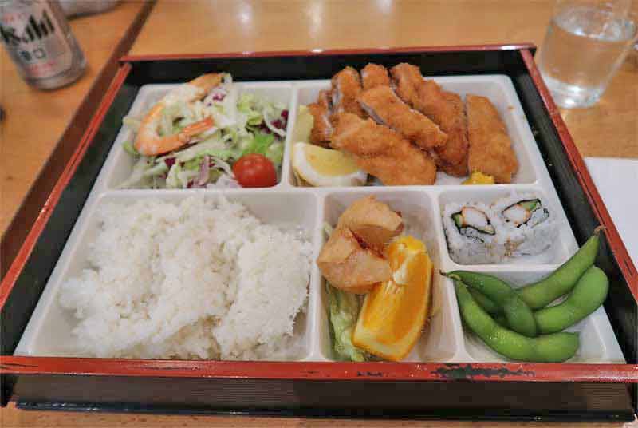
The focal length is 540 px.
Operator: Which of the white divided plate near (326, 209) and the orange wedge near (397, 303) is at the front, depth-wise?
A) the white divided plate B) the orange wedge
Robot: B) the orange wedge
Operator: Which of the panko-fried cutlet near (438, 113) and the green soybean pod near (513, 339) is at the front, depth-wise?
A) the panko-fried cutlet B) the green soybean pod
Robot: B) the green soybean pod
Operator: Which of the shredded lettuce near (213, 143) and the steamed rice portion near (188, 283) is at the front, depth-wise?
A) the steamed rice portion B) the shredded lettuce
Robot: A) the steamed rice portion
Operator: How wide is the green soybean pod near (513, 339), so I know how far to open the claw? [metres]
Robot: 0.013 meters
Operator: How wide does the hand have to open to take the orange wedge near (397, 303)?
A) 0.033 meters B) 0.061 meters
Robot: A) 0.033 meters
